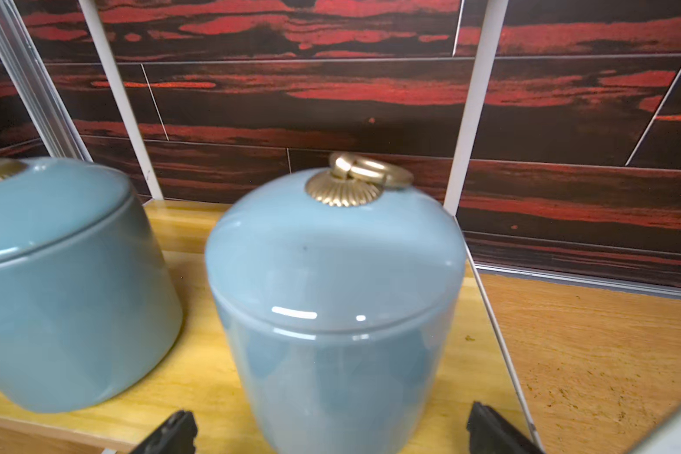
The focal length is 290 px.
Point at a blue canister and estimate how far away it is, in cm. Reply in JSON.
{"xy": [37, 283], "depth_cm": 9.4}
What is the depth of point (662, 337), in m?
0.344
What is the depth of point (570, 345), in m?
0.340
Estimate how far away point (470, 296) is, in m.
0.177
